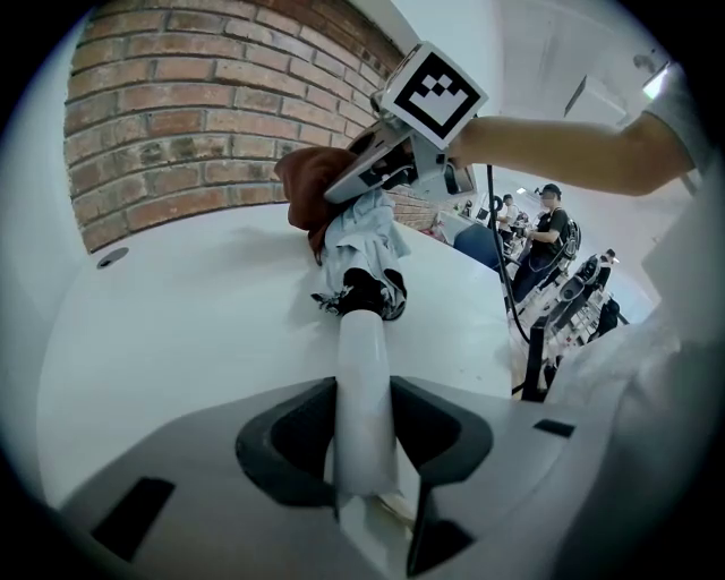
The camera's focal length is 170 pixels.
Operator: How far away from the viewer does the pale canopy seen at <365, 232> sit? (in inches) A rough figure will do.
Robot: 6 inches, roughly.
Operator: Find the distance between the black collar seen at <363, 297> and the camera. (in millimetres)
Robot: Roughly 130 millimetres.
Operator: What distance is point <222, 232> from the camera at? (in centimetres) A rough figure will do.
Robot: Looks like 25 centimetres.
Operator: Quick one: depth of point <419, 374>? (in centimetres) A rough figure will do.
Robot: Roughly 14 centimetres.
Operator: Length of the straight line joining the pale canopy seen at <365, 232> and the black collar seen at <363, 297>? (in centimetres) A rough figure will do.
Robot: About 7 centimetres.
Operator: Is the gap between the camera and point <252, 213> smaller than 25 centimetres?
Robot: nope
